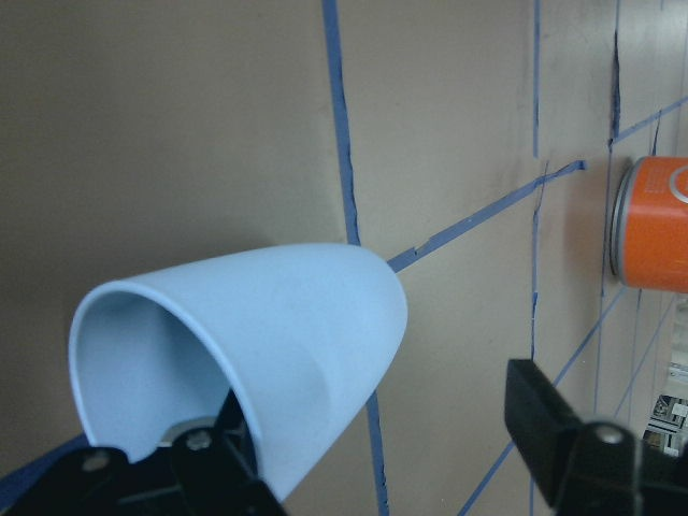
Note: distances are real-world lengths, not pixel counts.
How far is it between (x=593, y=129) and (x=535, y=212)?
172mm

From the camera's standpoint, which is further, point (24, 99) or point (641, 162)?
point (641, 162)

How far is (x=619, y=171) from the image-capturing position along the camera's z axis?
647 millimetres

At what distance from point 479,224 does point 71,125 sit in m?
0.278

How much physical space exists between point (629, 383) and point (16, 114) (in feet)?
3.240

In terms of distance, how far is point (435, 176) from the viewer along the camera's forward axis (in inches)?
12.25

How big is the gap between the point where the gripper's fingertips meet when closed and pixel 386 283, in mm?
41

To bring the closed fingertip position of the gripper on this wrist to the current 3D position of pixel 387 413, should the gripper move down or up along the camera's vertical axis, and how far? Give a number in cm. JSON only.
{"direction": "down", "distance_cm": 5.7}

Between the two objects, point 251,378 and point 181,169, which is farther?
point 181,169

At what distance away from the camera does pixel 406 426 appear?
324mm

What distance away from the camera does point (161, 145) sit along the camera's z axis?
0.174 metres

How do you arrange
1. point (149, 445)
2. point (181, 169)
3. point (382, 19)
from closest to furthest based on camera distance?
point (149, 445) < point (181, 169) < point (382, 19)

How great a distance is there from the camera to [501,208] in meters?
0.389

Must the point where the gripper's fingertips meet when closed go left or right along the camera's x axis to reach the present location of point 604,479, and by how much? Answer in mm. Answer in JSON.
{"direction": "right", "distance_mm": 38}

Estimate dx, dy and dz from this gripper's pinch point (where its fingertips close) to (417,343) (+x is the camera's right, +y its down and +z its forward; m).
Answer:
(0.030, 0.017, 0.162)

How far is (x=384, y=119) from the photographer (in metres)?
0.265

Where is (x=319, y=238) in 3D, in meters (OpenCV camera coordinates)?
(-0.016, -0.009, 0.240)

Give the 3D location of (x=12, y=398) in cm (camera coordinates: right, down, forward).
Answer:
(-10.1, 4.2, 14.9)

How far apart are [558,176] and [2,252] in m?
0.451

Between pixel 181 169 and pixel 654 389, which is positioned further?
pixel 654 389

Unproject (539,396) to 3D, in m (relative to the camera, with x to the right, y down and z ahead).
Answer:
(0.045, 0.034, 0.122)

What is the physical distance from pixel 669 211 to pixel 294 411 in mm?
626

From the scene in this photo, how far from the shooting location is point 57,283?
154 millimetres

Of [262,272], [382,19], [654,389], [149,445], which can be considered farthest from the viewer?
[654,389]

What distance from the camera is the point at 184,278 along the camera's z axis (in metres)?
0.137

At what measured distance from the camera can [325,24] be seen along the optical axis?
0.224 metres

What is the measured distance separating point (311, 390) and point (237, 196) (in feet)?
0.308
